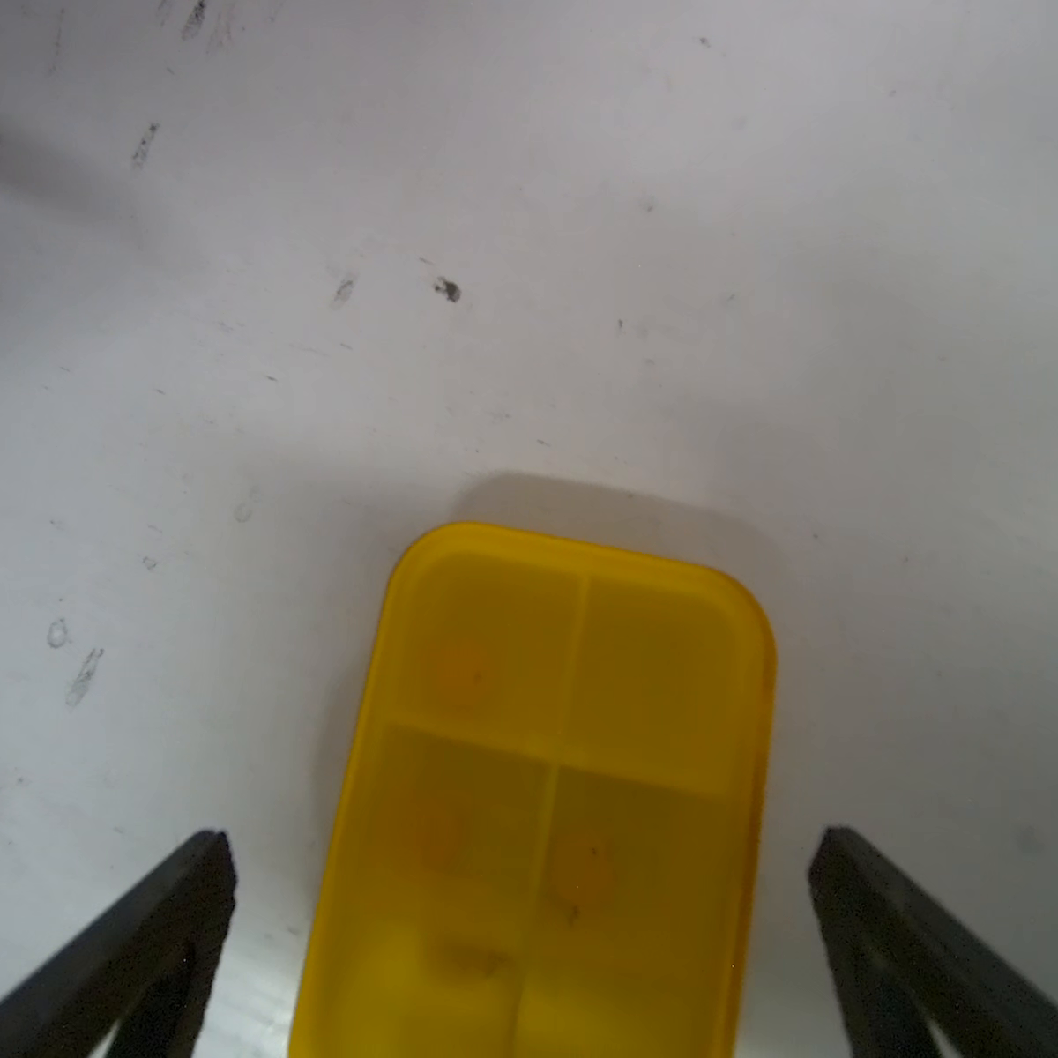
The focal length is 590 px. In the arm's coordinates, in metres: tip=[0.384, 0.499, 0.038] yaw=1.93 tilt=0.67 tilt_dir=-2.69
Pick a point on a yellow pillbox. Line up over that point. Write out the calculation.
Yellow pillbox: pixel (572, 698)
Going straight down, the gripper lands at: (529, 852)
Error right in the picture ≈ 0.008 m
Error up in the picture ≈ 0.024 m
Picture right, in the arm's axes = (cos(yaw), sin(yaw)) = (cos(1.93), sin(1.93)) = (-0.352, 0.936)
Picture up, in the arm's axes = (-sin(yaw), cos(yaw)) = (-0.936, -0.352)
Move = error right * picture right + error up * picture up = 0.008 * (-0.352, 0.936) + 0.024 * (-0.936, -0.352) = (-0.025, -0.001) m
Goal = tip + move = (0.384, 0.499) + (-0.025, -0.001) = (0.359, 0.498) m
Length of the move = sqrt((-0.025)^2 + (-0.001)^2) = 0.025 m
Lined up already (within 0.02 m)? 0.025 >= 0.02, so no
